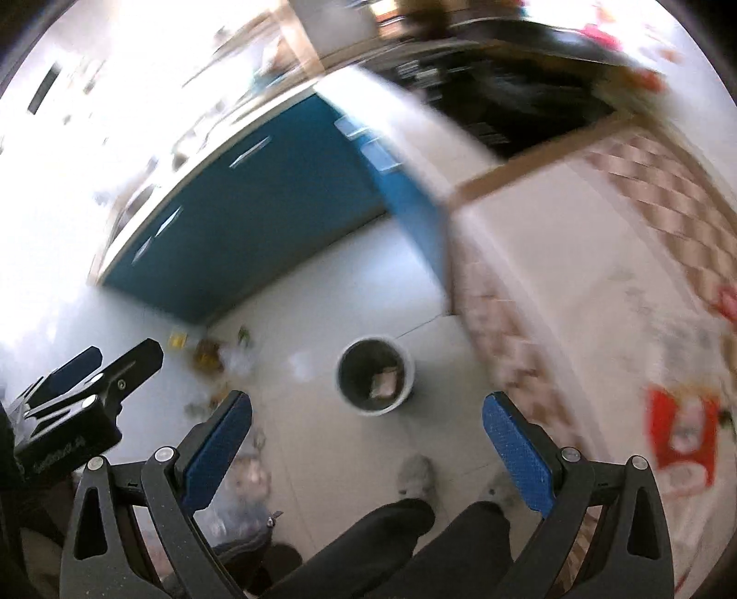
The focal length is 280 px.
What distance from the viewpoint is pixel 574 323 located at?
0.239 meters

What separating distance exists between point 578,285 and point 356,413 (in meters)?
0.965

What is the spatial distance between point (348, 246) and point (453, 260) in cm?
96.1

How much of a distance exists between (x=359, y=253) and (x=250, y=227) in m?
0.522

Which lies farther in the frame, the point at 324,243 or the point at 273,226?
the point at 324,243

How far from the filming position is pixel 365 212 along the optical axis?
1282 mm

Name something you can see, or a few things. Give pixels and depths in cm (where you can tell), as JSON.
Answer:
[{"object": "clear bag", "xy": [244, 498]}, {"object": "brownish wrapper", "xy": [385, 383], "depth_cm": 97.3}, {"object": "round white bin", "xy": [357, 373], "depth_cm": 95.7}]

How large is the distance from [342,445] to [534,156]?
1.108 meters

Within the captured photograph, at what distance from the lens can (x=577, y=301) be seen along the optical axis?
0.245 meters

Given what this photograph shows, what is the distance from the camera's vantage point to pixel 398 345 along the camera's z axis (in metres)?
0.845

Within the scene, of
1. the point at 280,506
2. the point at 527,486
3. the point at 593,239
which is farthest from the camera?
the point at 280,506

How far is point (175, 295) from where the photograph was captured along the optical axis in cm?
118.8

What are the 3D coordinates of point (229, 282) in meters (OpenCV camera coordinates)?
(-0.689, -0.144, 1.307)

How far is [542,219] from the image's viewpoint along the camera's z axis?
11.44 inches

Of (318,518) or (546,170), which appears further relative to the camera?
(318,518)

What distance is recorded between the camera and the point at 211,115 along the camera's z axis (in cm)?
75.1

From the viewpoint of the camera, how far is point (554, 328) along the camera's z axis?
0.248 metres

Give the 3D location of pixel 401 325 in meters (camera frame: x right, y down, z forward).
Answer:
(0.143, 0.056, 1.130)
